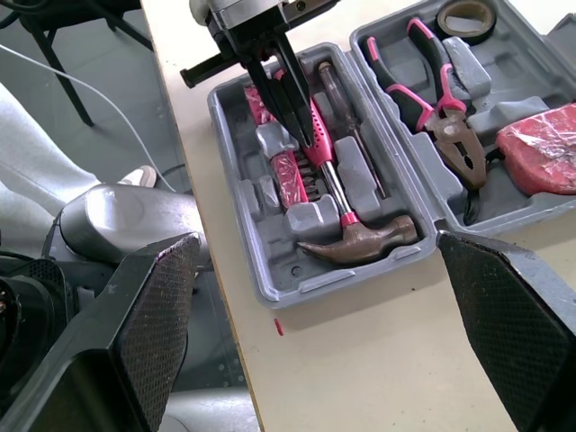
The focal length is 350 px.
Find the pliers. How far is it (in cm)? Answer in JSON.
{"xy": [459, 146], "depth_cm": 23.7}
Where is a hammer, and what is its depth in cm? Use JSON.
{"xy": [363, 245], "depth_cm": 22.2}
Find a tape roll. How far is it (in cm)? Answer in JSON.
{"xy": [469, 20], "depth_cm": 28.4}
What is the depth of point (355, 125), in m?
0.27
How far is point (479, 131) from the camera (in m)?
0.24
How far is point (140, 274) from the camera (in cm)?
7.1
